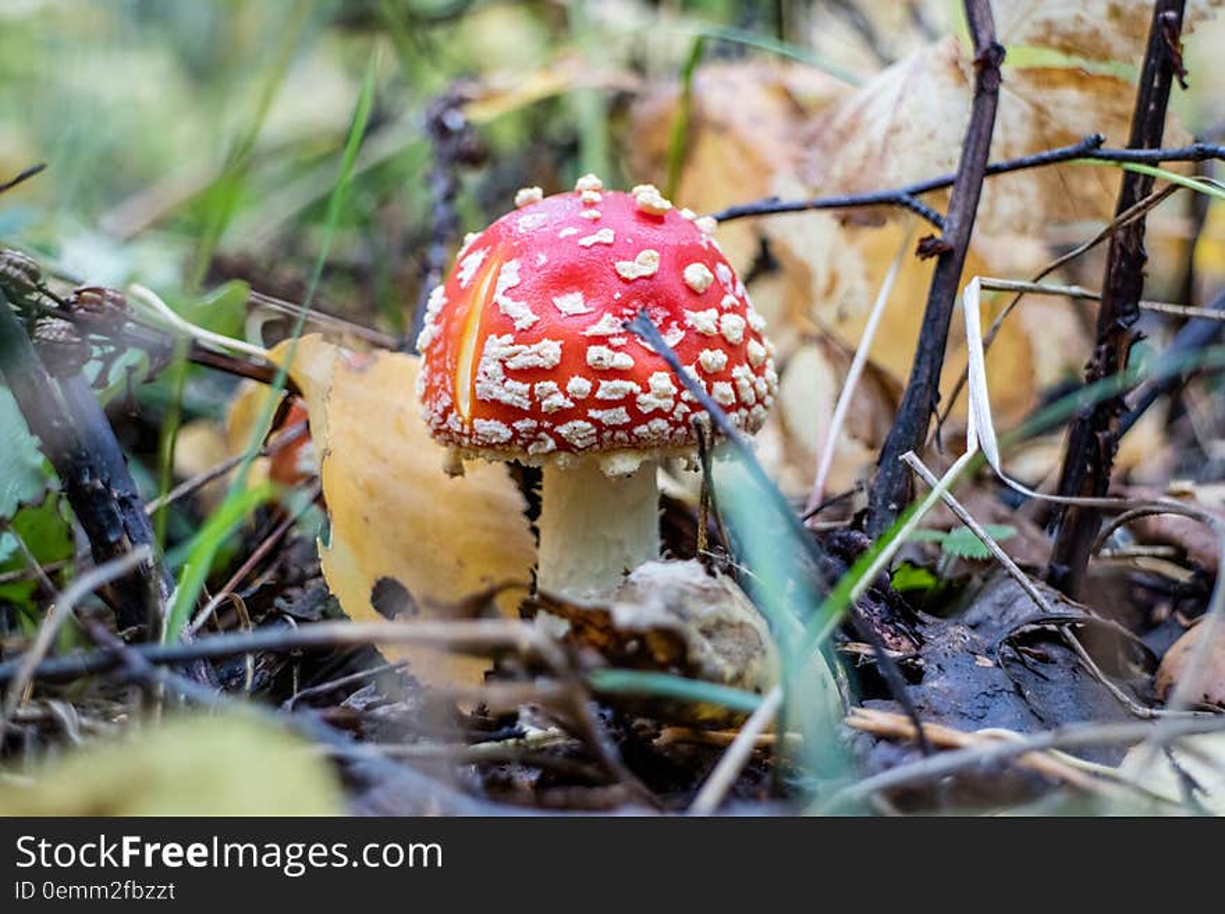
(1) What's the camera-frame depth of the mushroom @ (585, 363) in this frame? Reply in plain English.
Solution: The distance from the camera to the mushroom @ (585, 363) comes out to 0.320 meters.
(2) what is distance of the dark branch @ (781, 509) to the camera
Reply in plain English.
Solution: The distance from the camera to the dark branch @ (781, 509) is 0.264 meters.
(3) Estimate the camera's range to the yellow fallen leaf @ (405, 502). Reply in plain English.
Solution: The photo places the yellow fallen leaf @ (405, 502) at a depth of 0.347 meters.
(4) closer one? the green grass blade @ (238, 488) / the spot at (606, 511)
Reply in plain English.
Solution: In this photo, of the green grass blade @ (238, 488) and the spot at (606, 511), the one closer to the camera is the green grass blade @ (238, 488).
